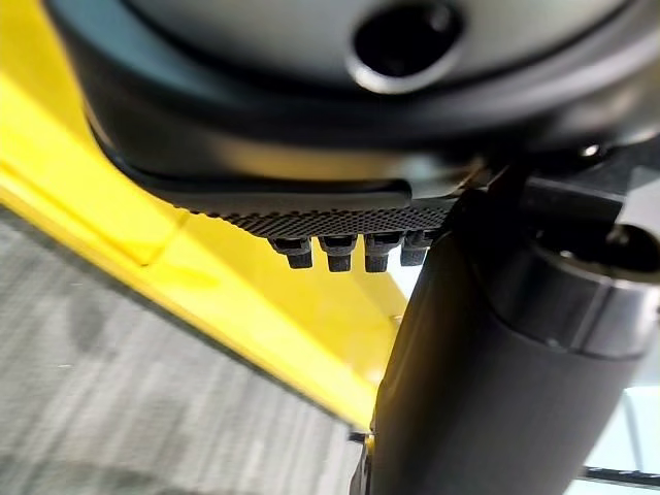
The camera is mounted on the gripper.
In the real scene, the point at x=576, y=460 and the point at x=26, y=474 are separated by 25 in, point to point.
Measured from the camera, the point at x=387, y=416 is 3 in away.
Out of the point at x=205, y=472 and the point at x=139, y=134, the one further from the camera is the point at x=205, y=472.
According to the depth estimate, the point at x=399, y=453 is 3 in from the camera.
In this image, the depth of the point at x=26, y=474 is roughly 16 in.
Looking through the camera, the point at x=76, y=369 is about 18 in away.
